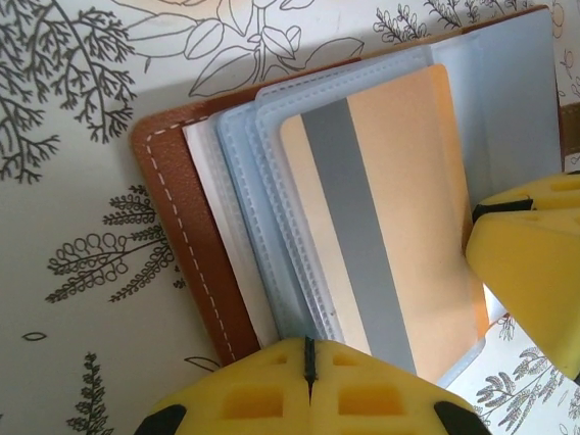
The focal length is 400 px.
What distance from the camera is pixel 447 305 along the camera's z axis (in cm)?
11.3

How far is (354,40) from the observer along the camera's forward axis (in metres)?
0.102

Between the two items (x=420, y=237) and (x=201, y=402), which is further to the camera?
(x=420, y=237)

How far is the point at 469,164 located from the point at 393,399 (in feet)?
0.252

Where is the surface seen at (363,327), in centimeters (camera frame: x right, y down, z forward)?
(1.8, 2.6, 9.5)

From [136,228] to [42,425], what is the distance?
0.127ft

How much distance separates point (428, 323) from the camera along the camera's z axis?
4.28 inches

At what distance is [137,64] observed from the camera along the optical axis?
0.075m

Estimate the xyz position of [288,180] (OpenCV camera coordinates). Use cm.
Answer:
(0.0, -0.7, 8.0)

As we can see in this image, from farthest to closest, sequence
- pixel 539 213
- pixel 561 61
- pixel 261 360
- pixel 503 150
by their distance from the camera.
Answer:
pixel 561 61 > pixel 503 150 > pixel 539 213 > pixel 261 360

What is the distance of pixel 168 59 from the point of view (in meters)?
0.078

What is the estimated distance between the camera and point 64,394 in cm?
7.4

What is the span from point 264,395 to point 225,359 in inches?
0.69

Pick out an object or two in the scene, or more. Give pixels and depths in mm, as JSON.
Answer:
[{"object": "orange card", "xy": [400, 226], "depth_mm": 99}]

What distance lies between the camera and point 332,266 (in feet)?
0.290

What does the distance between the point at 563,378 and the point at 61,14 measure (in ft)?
0.803

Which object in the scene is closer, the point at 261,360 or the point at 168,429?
the point at 168,429

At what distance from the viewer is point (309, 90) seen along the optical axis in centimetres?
8.1
